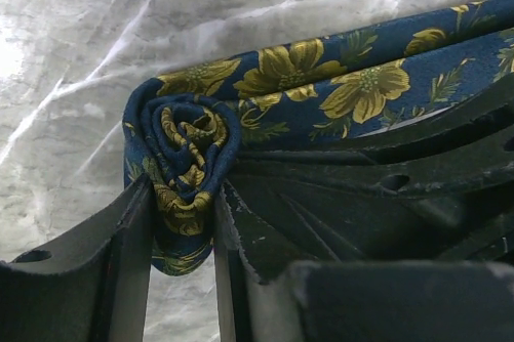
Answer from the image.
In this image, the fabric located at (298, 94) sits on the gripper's right.
